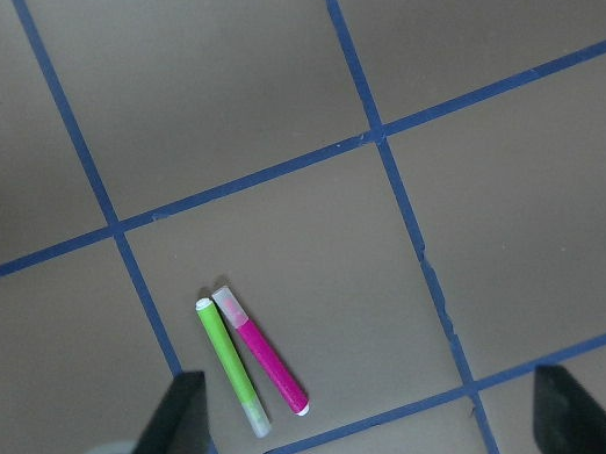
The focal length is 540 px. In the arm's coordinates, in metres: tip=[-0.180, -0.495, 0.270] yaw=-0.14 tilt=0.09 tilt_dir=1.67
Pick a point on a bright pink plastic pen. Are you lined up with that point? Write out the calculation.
Bright pink plastic pen: pixel (269, 360)
Spot straight below the gripper: (351, 249)
Error right in the picture ~ -0.067 m
Error up in the picture ~ -0.087 m
Picture right, in the arm's axes = (cos(yaw), sin(yaw)) = (cos(-0.14), sin(-0.14)) = (0.990, -0.140)
Picture up, in the arm's axes = (-sin(yaw), cos(yaw)) = (0.140, 0.990)
Move = error right * picture right + error up * picture up = -0.067 * (0.990, -0.140) + (-0.087) * (0.140, 0.990) = (-0.079, -0.077) m
New position = tip + move = (-0.180, -0.495) + (-0.079, -0.077) = (-0.259, -0.572) m
Length of the move = sqrt((-0.079)**2 + (-0.077)**2) = 0.110 m
Lined up (within 0.02 m)? 0.110 >= 0.02, so no
